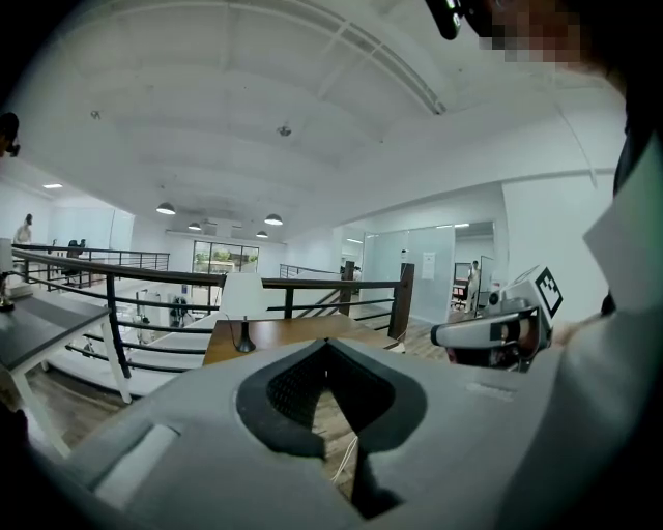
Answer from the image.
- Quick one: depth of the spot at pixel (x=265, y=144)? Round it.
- 2.8 metres
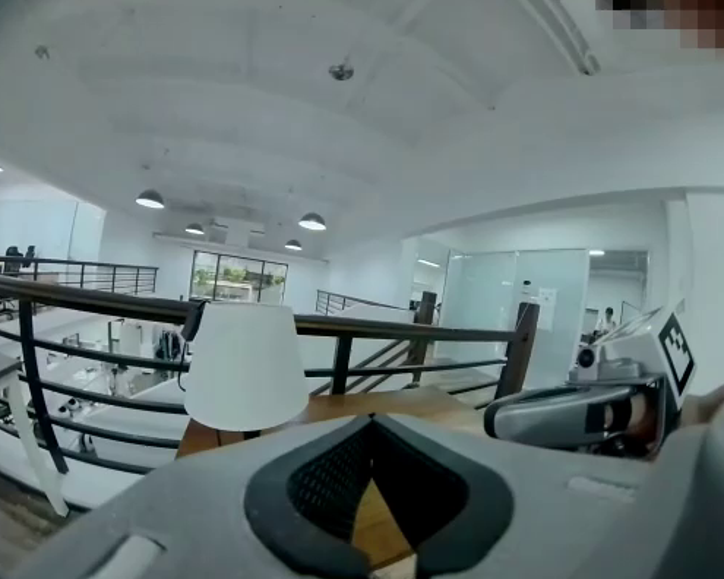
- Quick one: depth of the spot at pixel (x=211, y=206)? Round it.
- 5.8 metres
